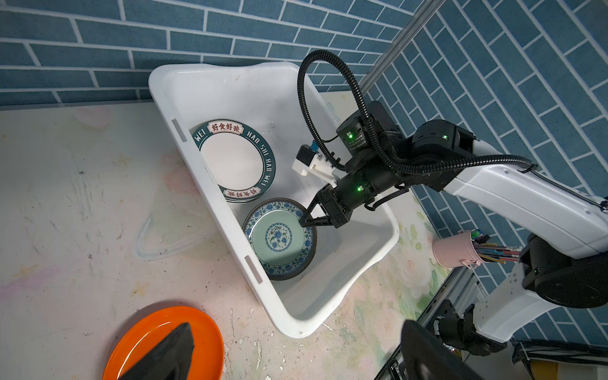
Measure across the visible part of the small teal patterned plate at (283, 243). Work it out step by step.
Physical size ≈ 14.3 cm
Opposite edges: (264, 202), (302, 271)
Size in pixels = √((302 − 264)² + (271 − 202)²) = 79 px
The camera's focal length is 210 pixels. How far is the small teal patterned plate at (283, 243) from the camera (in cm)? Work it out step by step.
Distance from the camera = focal length × physical size / size in pixels = 210 × 14.3 / 79 = 38.0 cm
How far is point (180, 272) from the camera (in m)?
0.367
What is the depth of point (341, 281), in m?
0.351
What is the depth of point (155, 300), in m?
0.339
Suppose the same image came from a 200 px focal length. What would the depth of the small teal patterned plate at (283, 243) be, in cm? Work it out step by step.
Distance from the camera = focal length × physical size / size in pixels = 200 × 14.3 / 79 = 36.2 cm
